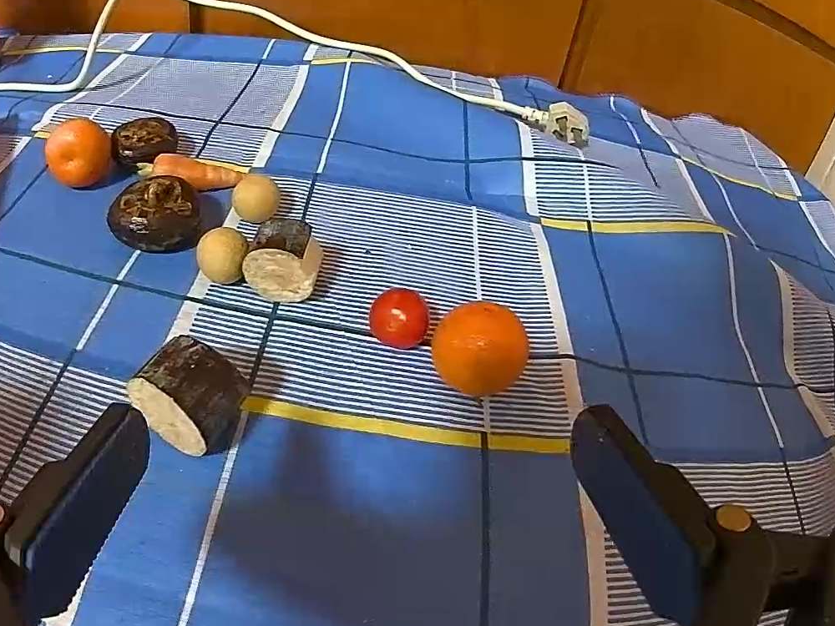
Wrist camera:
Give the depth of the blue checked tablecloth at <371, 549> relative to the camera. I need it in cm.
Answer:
roughly 15.0 centimetres
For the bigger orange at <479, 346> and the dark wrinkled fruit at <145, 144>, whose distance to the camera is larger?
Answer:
the dark wrinkled fruit
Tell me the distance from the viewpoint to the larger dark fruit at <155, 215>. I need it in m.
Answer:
roughly 0.235 metres
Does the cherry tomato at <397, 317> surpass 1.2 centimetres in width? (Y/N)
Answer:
Y
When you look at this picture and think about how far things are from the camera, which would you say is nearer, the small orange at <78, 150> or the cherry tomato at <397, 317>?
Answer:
the cherry tomato
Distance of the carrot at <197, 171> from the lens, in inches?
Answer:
roughly 11.0 inches
